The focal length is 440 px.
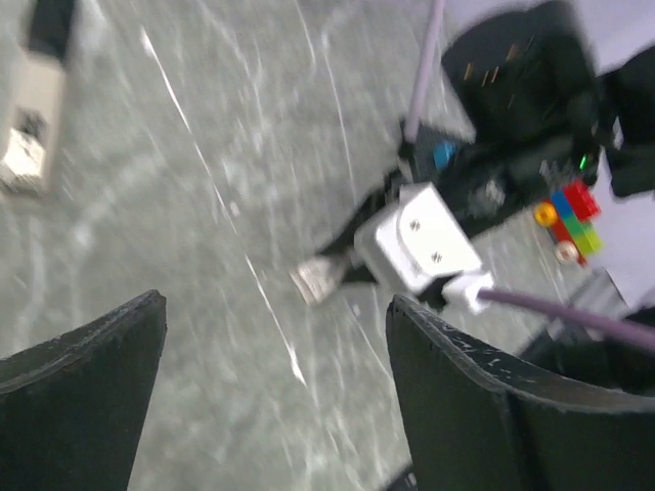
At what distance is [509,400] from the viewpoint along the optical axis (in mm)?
69

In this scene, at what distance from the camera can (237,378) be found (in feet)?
1.026

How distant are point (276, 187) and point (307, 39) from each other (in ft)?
0.710

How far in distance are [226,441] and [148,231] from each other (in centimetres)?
15.6

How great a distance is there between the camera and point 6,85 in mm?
283

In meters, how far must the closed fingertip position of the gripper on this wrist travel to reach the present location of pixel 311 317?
0.227

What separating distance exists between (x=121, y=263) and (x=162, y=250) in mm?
31

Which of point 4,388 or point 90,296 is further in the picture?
point 90,296

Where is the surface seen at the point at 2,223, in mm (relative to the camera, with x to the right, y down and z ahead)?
(-199, -14, 254)

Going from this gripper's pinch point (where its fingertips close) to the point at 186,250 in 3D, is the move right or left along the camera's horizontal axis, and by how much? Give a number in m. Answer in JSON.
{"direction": "left", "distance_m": 0.087}

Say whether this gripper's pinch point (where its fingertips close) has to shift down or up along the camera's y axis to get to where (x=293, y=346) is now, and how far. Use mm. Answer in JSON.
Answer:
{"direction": "down", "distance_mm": 62}

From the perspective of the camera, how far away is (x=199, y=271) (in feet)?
1.062

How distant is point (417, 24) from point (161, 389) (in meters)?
0.648

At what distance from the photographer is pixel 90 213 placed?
289mm

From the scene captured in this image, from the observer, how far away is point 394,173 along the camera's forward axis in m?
0.364

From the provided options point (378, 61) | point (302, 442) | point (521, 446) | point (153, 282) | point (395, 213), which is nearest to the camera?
point (521, 446)

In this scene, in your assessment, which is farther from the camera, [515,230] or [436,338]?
[515,230]

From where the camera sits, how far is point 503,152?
0.929ft

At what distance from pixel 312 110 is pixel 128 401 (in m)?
0.402

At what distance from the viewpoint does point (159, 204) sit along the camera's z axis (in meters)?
0.323

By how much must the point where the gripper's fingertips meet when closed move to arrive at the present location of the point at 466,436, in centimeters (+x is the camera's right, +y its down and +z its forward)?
(4.4, 1.7, -6.5)

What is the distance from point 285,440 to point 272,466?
0.79 inches

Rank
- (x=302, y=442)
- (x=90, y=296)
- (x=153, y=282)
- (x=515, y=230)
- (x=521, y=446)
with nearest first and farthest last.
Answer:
(x=521, y=446) → (x=90, y=296) → (x=153, y=282) → (x=302, y=442) → (x=515, y=230)

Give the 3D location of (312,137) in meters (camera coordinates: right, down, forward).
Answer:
(-0.016, -0.110, 0.453)

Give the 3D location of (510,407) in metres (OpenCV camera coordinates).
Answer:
(0.027, 0.024, 0.068)

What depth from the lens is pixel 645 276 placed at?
739 mm

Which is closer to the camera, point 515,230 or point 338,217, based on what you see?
point 338,217
